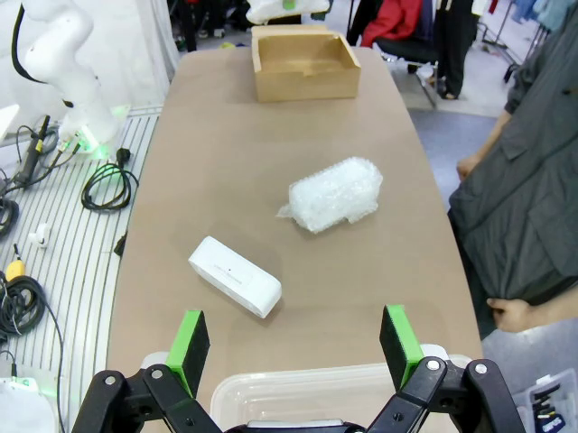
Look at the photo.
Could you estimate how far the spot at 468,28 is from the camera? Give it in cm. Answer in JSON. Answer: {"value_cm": 178.5}
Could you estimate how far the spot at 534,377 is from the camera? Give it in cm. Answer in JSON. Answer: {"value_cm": 118.6}
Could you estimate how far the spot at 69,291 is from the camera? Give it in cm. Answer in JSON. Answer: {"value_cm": 62.0}
